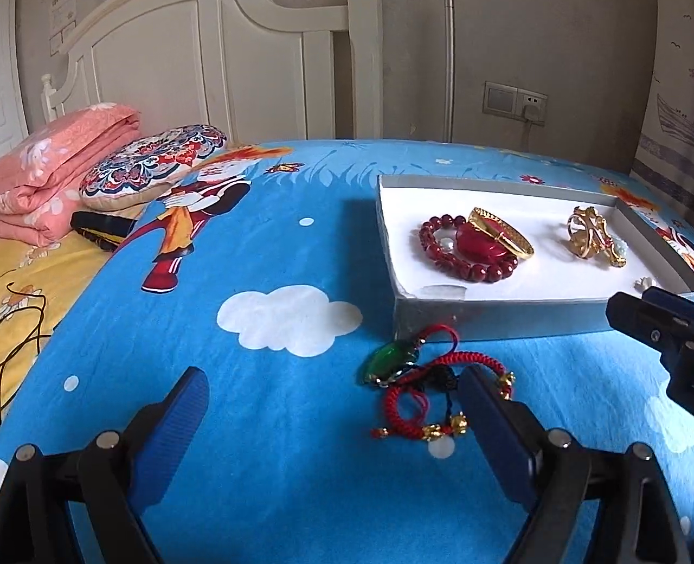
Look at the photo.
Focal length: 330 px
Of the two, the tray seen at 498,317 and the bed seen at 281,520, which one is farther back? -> tray
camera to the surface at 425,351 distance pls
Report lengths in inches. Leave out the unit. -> 7.0
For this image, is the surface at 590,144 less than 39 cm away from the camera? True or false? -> False
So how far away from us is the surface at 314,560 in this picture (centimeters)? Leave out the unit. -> 9.5
